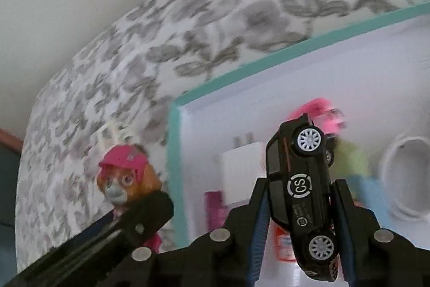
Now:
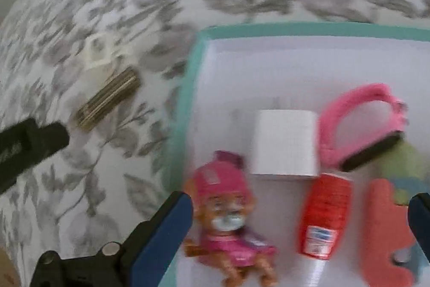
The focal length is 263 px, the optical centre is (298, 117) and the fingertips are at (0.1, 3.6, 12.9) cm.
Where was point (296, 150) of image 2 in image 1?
[253, 178]
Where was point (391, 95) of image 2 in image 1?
[325, 104]
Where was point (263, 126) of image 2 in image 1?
[227, 165]
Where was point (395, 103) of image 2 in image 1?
[328, 112]
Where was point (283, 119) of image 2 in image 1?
[241, 155]
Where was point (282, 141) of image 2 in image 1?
[242, 173]
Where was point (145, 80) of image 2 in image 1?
[149, 151]
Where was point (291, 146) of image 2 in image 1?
[249, 175]
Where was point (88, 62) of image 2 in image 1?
[103, 150]
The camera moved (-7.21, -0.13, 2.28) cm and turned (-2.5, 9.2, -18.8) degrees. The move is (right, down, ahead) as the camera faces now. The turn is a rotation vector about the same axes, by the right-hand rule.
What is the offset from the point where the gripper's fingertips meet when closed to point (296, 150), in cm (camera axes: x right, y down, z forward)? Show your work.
Same point in image 1: (253, 178)
Lens distortion: small
Corrected for the turn = (253, 178) rotated by (2.5, -9.2, 18.8) degrees = (193, 143)
Shift in x = 193 - 296 = -103 px
Pixels from centre = 193 - 298 = -105 px
Depth = (focal length · move right - pixels from centre · move ahead) / shift = (263 · (-7.21) - (-105) · 2.28) / (-103) = (-1896.23 - (-239.4)) / (-103) = -1656.83 / (-103) = 16.1 cm
Right of the camera = (x - centre x) · depth / focal length = (296 - 298) · 16.1 / 263 = -0.1 cm
Down from the camera = (y - centre y) · depth / focal length = (150 - 117) · 16.1 / 263 = 2.0 cm
Offset = (right, down, depth) - fingertips = (-0.1, 2.0, 16.1) - (0.1, 3.6, 12.9) = (-0.2, -1.6, 3.2) cm
Between the fingers? no
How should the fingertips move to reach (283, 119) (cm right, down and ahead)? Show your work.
Same point in image 1: (241, 155)
Lens distortion: small
Corrected for the turn = (241, 155) rotated by (2.5, -9.2, 18.8) degrees = (188, 117)
Shift in x = 188 - 283 = -95 px
Pixels from centre = 188 - 298 = -110 px
Depth = (focal length · move right - pixels from centre · move ahead) / shift = (263 · (-7.21) - (-110) · 2.28) / (-95) = (-1896.23 - (-250.8)) / (-95) = -1645.43 / (-95) = 17.3 cm
Right of the camera = (x - centre x) · depth / focal length = (283 - 298) · 17.3 / 263 = -1.0 cm
Down from the camera = (y - centre y) · depth / focal length = (119 - 117) · 17.3 / 263 = 0.1 cm
Offset = (right, down, depth) - fingertips = (-1.0, 0.1, 17.3) - (0.1, 3.6, 12.9) = (-1.1, -3.5, 4.4) cm
Between the fingers? no
